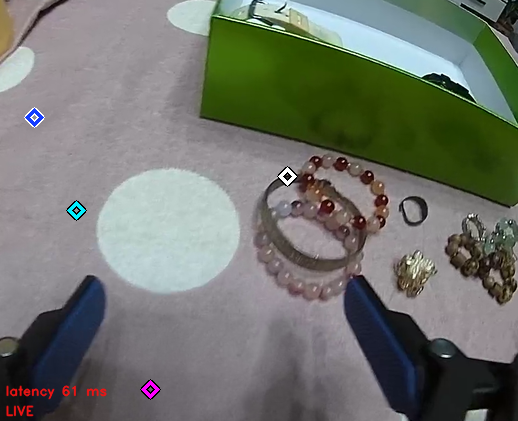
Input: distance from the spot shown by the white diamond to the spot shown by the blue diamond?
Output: 16 centimeters
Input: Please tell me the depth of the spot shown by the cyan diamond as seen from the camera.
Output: 16 centimeters
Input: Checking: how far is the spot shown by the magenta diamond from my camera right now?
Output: 13 centimeters
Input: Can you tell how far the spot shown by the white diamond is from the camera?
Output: 19 centimeters
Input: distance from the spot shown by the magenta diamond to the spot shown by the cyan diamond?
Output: 10 centimeters
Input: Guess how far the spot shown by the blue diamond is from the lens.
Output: 17 centimeters
